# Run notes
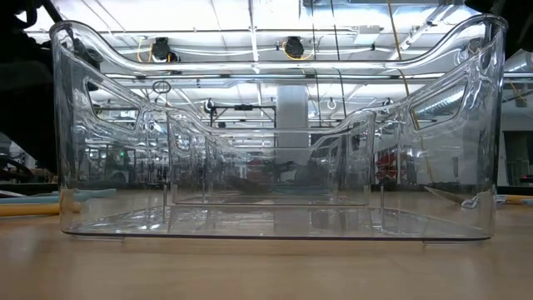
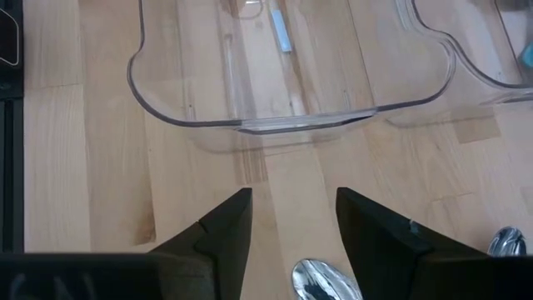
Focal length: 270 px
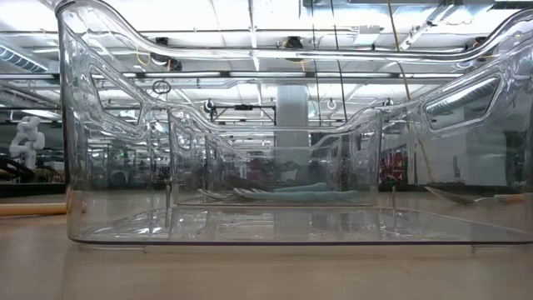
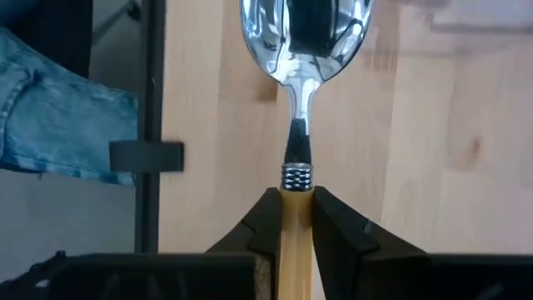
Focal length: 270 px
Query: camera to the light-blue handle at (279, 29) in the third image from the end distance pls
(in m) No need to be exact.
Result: 0.25m
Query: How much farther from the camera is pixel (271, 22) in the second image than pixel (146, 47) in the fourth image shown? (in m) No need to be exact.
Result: 0.04m
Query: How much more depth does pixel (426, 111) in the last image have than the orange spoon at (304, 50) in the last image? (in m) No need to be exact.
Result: 0.12m
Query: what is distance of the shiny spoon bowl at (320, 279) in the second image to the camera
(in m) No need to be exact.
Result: 0.21m
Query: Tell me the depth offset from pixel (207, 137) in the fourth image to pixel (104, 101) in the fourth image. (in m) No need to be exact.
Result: 0.19m
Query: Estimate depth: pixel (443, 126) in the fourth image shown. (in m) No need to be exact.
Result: 0.22m
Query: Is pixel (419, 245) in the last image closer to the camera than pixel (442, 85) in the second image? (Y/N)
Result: Y
